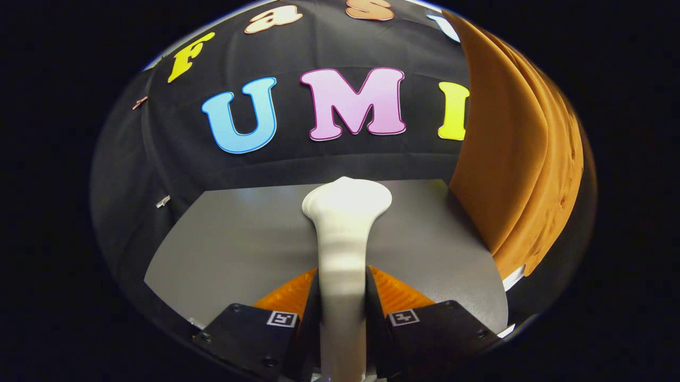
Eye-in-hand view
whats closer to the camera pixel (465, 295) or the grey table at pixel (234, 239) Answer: Pixel (465, 295)
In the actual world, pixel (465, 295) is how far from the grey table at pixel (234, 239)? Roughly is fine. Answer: 30 cm
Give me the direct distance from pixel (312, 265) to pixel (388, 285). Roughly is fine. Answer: 10 cm
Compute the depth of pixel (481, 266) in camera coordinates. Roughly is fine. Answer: 14 cm
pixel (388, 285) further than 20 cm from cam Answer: No
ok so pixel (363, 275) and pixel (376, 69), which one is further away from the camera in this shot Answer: Pixel (376, 69)
